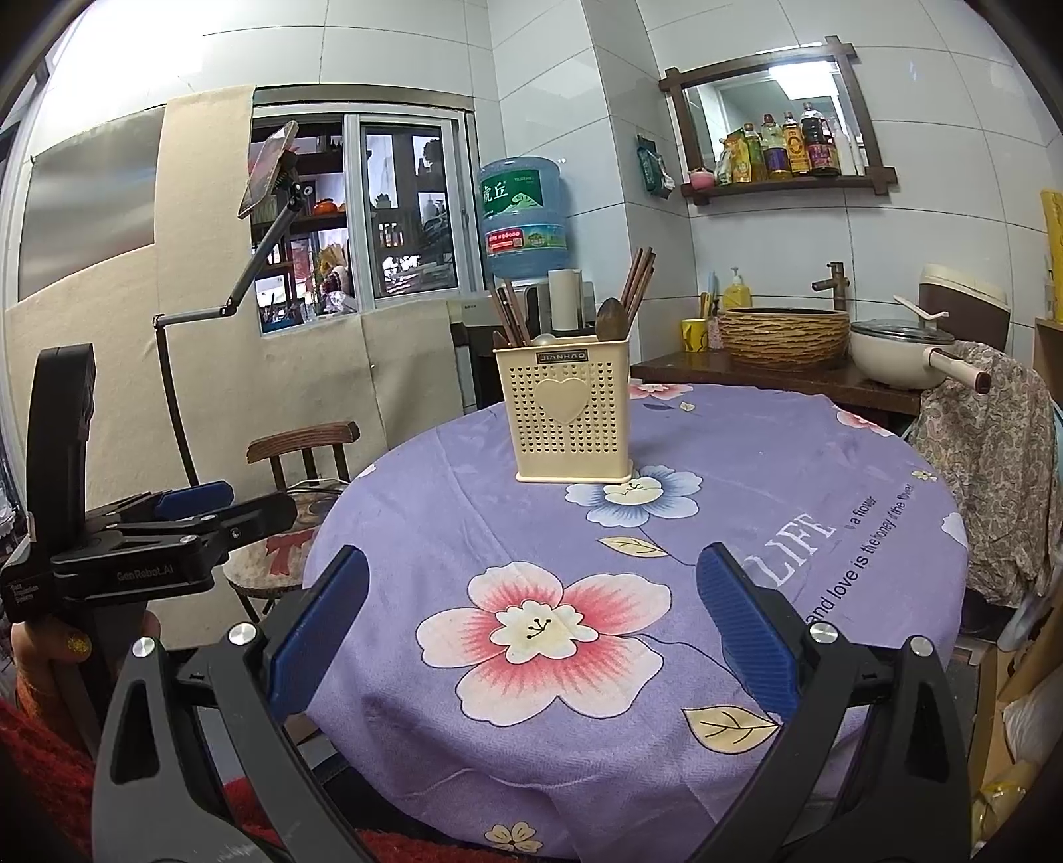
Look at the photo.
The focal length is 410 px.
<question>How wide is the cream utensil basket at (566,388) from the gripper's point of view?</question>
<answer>132 mm</answer>
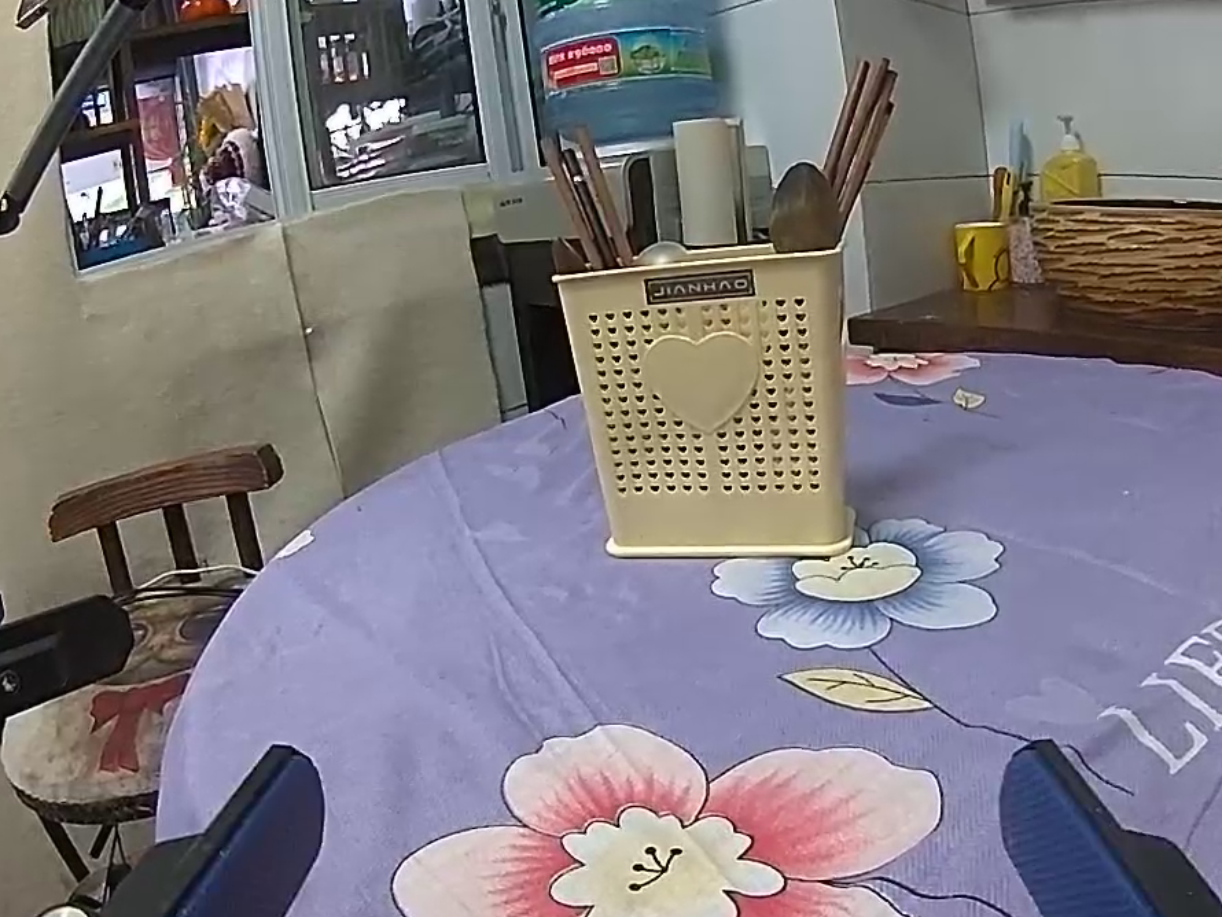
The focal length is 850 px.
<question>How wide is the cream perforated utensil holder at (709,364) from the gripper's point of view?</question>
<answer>131 mm</answer>
